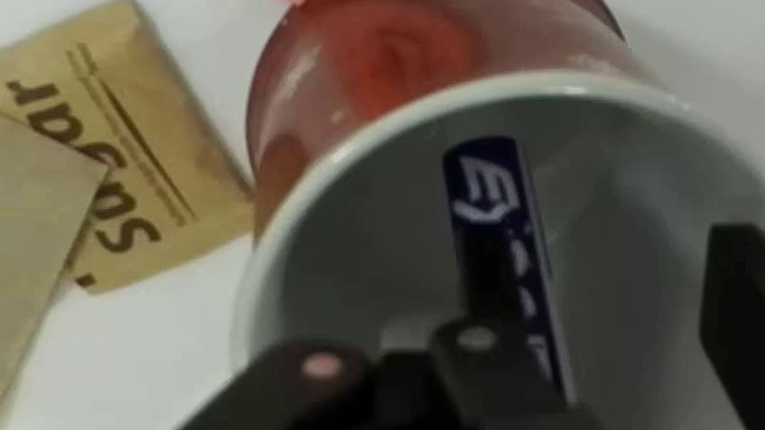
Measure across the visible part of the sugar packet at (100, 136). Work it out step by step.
True size: about 6.3 cm
Opposite edges: (37, 31), (178, 266)
Apparent size = sqrt((178 - 37)^2 + (266 - 31)^2) = 274 px
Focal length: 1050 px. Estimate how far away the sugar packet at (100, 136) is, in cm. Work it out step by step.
Distance = focal length * true size / apparent size = 1050 * 6.3 / 274 = 24.1 cm
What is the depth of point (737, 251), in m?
0.15
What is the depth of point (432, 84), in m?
0.15
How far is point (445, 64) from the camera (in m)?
0.16
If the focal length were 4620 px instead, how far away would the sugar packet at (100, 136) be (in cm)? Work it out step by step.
Distance = focal length * true size / apparent size = 4620 * 6.3 / 274 = 106.2 cm
